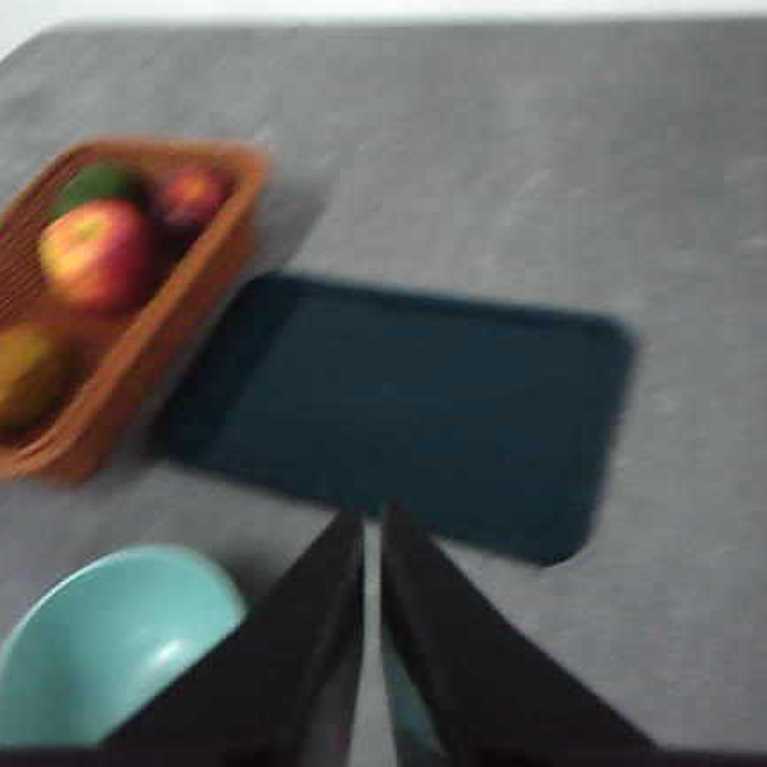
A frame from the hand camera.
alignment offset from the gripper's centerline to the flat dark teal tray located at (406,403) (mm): right: 22, down: 133
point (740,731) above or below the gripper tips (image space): below
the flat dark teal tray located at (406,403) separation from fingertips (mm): 347
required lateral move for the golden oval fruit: left
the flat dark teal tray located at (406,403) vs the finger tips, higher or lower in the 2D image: higher
